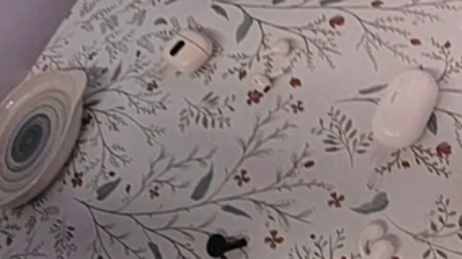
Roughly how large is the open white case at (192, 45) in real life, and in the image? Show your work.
Actual size ≈ 4.4 cm
Opposite edges: (178, 70), (200, 33)
Size in pixels = √((200 - 178)² + (70 - 33)²) = 43 px
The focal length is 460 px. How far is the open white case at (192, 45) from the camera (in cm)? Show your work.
Distance = focal length · actual size / size in pixels = 460 · 4.4 / 43 = 47.1 cm
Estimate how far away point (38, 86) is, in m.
0.564
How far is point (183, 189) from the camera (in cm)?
40.0
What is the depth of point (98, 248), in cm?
41.6
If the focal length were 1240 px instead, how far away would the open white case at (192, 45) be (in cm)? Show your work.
Distance = focal length · actual size / size in pixels = 1240 · 4.4 / 43 = 126.9 cm
